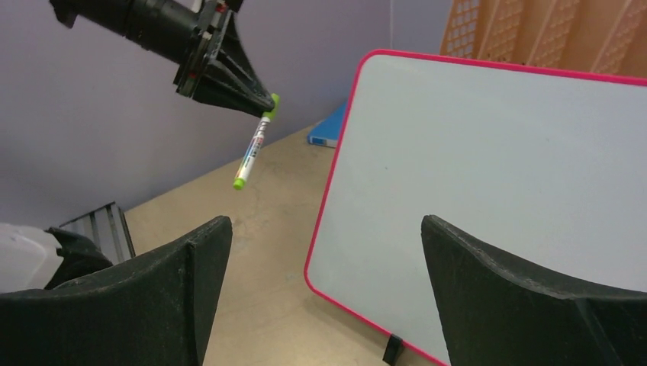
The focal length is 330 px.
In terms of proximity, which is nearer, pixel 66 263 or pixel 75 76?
pixel 66 263

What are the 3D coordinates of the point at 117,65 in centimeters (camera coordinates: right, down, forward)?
(-35.1, -20.3, 54.1)

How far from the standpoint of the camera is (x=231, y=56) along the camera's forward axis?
0.35 metres

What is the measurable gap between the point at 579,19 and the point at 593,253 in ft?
1.35

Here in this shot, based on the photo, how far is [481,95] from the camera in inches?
12.14

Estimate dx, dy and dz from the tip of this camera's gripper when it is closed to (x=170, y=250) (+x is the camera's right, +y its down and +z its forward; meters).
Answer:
(-0.046, 0.003, -0.051)

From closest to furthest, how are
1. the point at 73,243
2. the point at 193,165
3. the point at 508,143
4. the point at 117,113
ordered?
1. the point at 508,143
2. the point at 73,243
3. the point at 117,113
4. the point at 193,165

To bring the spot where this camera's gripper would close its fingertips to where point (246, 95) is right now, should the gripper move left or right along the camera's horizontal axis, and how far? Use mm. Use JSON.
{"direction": "left", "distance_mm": 87}

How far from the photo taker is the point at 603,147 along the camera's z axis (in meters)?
0.26

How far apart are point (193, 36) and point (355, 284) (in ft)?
1.01

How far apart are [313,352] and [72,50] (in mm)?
562

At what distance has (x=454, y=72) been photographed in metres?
0.32

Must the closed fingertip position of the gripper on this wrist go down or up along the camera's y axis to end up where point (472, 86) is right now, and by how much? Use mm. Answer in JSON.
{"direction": "up", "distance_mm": 112}

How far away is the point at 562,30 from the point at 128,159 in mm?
763

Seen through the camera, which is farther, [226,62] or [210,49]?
[226,62]

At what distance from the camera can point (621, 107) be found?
0.26 meters

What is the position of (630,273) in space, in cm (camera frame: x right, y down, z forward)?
(23.3, 6.6, 25.4)

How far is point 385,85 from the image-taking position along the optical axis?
358 mm

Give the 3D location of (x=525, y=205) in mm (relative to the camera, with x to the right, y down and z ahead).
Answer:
(171, 15, 288)

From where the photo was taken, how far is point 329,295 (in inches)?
15.84

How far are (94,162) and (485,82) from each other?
63.7cm

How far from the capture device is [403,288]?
34.9cm

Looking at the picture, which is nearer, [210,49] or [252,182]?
[210,49]

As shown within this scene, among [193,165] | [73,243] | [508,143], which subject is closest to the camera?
[508,143]

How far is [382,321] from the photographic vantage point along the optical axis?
36.4 centimetres

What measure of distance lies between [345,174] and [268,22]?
16.91 inches

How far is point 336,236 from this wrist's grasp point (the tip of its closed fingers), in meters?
0.25
